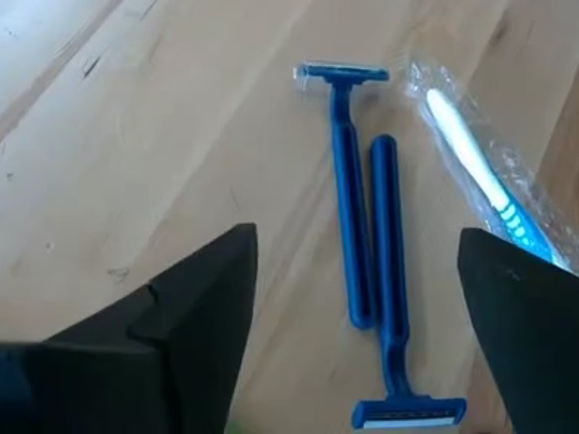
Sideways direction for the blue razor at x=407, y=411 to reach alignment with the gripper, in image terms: left.
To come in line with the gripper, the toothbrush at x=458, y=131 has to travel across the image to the left.
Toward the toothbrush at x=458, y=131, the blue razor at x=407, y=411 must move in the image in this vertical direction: up.
